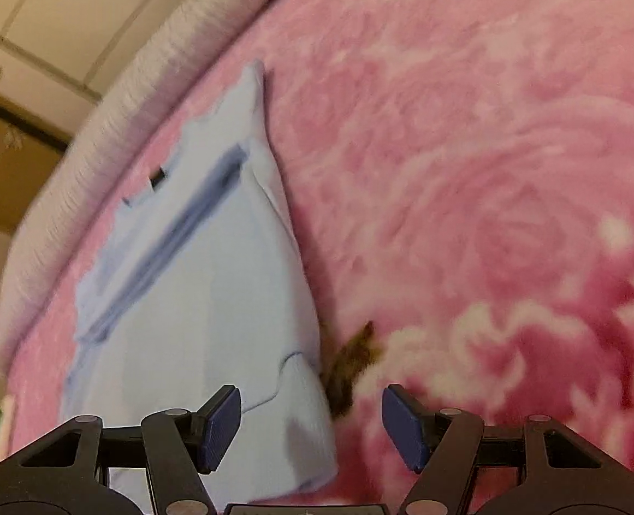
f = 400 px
Q1. Between pixel (x=504, y=29) and pixel (x=547, y=209), what's closest to the camera?
A1. pixel (x=547, y=209)

Q2. What's the z-distance of pixel (x=334, y=330) from the camera? In m, please.
A2. 0.212 metres

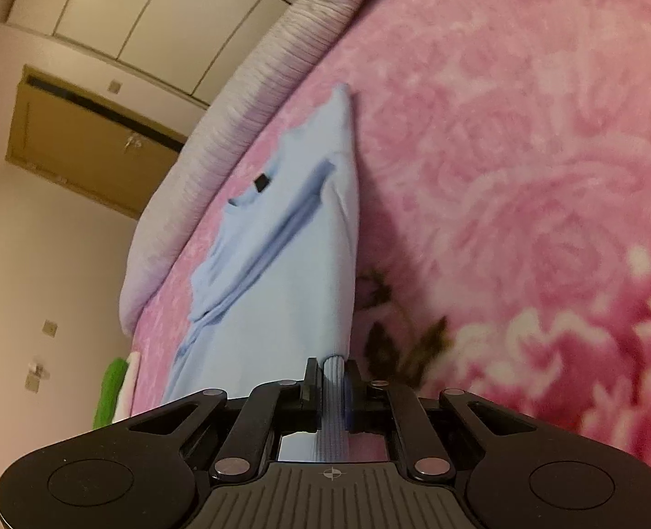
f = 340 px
Q3. Between pixel (x=580, y=315) and pixel (x=454, y=306), what's closest to the camera?
A3. pixel (x=580, y=315)

Q4. What's the z-distance of pixel (x=263, y=65) from the camera? In m, please.
A4. 0.724 metres

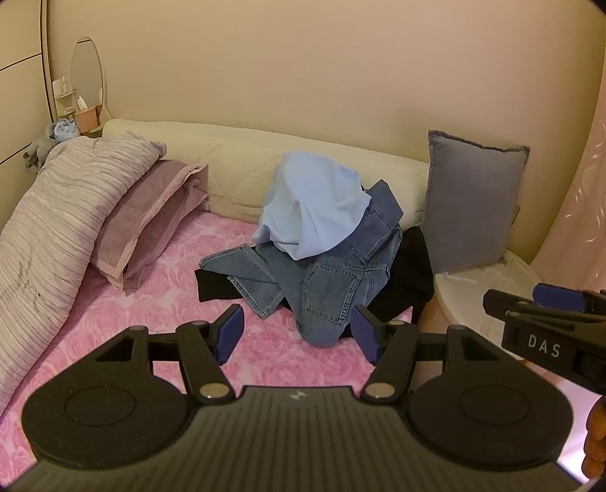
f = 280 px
Q5. What's the z-distance of pixel (x=130, y=152) from the camera? In m, please.
A5. 0.710 metres

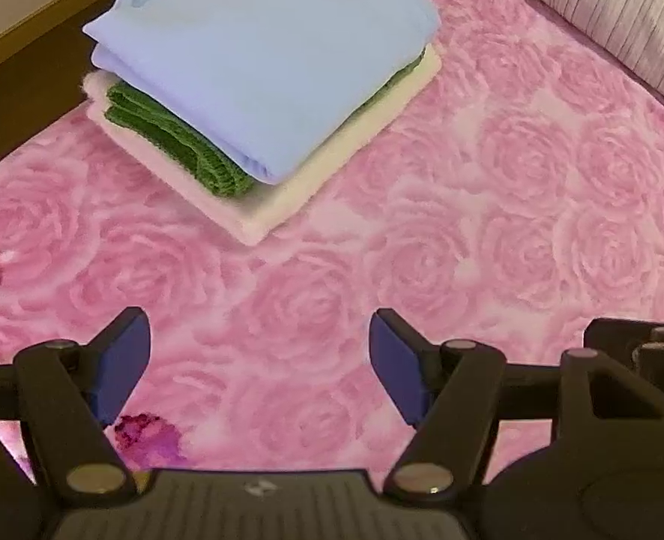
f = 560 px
Q6. What's the z-distance of pixel (x=70, y=295) from the camera? In m, please.
A6. 0.431 metres

